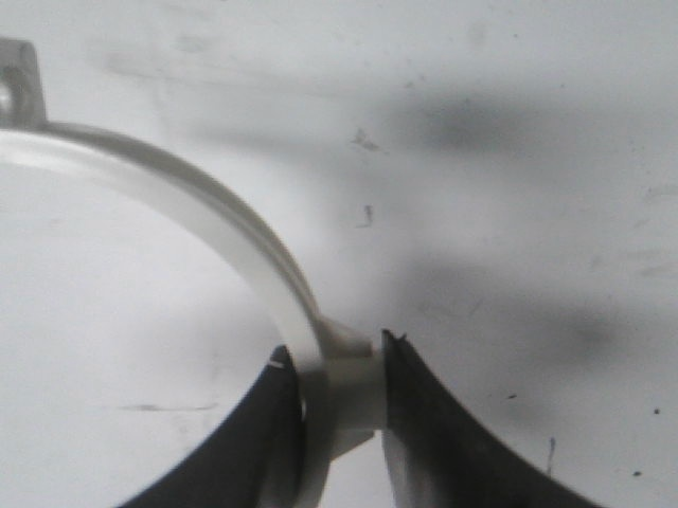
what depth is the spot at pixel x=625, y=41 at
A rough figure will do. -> ~18 centimeters.
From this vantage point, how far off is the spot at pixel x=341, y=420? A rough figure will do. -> ~11 centimeters.
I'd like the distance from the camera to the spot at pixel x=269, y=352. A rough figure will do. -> ~19 centimeters.
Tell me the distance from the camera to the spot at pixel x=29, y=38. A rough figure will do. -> ~17 centimeters.
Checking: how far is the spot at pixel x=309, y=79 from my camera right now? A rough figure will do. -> ~17 centimeters.
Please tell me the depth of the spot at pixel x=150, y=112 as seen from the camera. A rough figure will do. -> ~18 centimeters.
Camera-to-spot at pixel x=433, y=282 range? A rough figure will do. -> ~19 centimeters.
